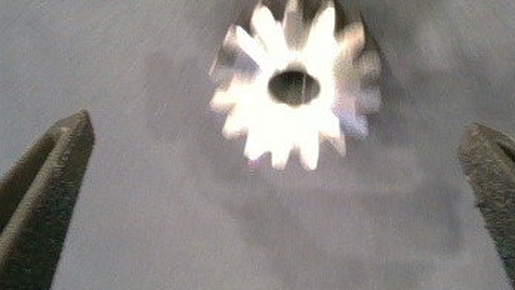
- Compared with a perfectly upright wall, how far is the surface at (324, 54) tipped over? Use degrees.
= 89
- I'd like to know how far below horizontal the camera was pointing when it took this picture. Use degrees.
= 61
